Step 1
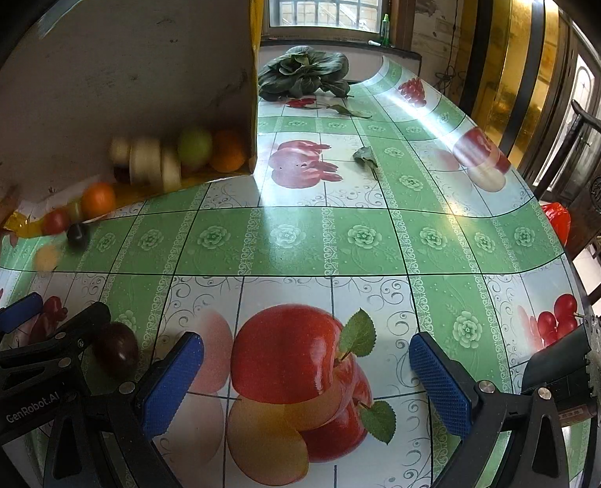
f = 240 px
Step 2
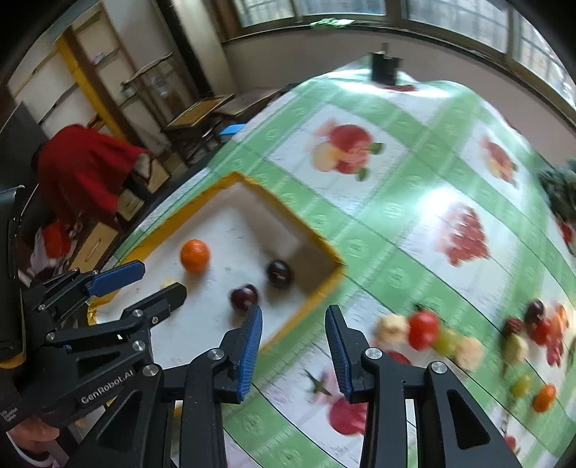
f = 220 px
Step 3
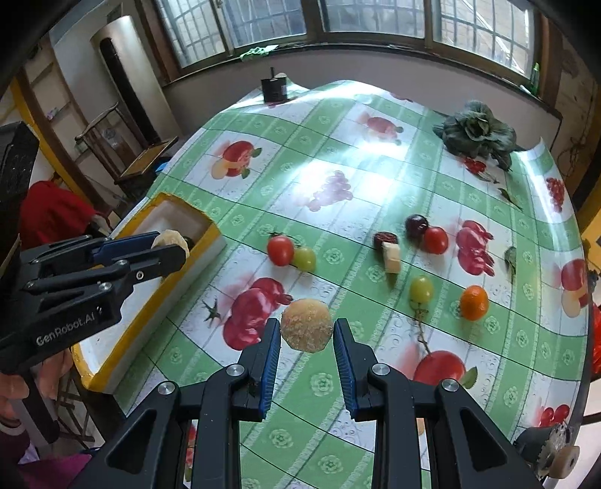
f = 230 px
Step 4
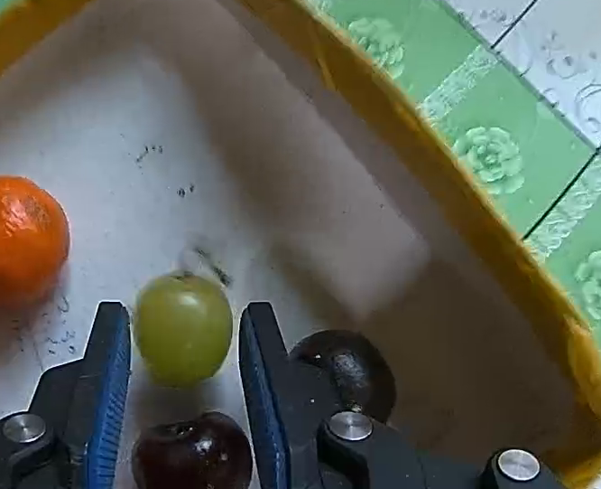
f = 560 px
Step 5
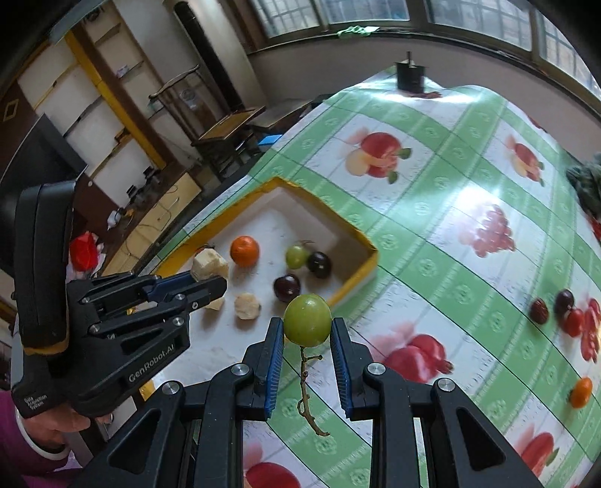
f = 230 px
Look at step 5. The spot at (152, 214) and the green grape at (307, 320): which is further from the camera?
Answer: the spot at (152, 214)
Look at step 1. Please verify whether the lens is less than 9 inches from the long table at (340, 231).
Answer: yes
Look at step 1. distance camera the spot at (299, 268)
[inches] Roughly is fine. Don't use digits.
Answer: five inches
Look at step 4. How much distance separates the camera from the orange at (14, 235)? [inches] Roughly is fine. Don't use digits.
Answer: five inches
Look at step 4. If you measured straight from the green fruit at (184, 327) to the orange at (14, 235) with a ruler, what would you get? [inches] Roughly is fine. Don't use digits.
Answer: two inches
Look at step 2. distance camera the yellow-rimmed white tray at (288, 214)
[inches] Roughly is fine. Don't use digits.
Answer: eight inches
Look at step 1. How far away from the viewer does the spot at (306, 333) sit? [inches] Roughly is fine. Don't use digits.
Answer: four inches
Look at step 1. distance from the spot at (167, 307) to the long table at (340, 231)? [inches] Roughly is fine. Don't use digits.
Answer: five inches
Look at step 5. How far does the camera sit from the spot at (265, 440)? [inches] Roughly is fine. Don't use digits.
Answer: seven inches
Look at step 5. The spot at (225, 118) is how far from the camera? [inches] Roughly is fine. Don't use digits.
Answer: fifty-four inches
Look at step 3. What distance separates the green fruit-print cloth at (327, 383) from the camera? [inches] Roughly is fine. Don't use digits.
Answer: eight inches
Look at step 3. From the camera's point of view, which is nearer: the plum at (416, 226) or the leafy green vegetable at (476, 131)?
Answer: the plum
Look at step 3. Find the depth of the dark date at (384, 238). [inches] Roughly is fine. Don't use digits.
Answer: ten inches
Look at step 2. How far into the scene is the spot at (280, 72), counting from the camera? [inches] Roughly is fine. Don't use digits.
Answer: forty-seven inches
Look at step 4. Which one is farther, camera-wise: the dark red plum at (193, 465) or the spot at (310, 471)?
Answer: the dark red plum at (193, 465)
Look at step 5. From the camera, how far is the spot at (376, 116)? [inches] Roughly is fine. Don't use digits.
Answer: twelve inches
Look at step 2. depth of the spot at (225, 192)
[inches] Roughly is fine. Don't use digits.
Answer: eleven inches
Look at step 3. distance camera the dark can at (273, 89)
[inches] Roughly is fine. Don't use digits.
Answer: sixteen inches
